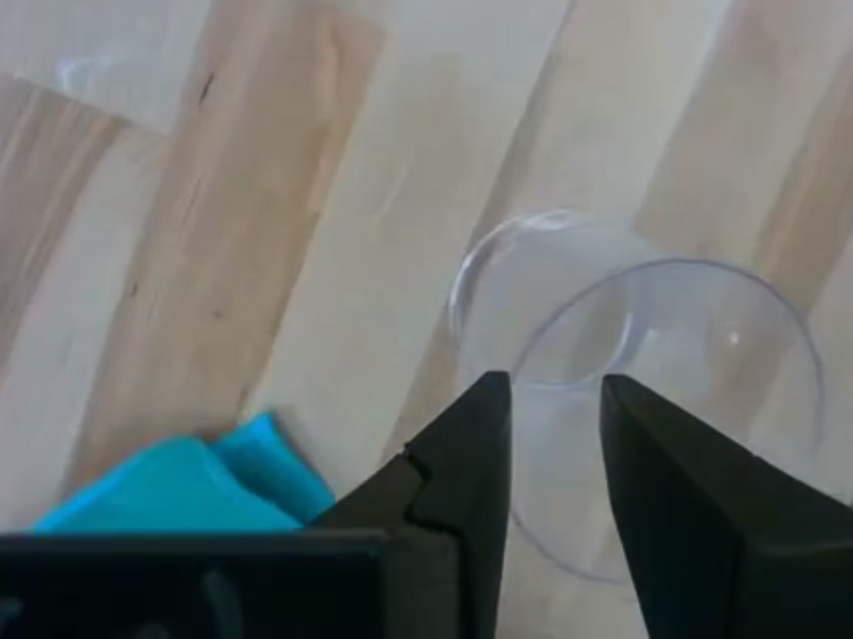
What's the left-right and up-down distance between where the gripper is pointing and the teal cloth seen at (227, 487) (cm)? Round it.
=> left 9 / down 7
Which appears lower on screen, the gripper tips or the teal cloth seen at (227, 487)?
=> the teal cloth seen at (227, 487)
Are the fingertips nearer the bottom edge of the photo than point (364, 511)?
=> no
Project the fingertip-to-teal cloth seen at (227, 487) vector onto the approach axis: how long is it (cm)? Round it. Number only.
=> 6
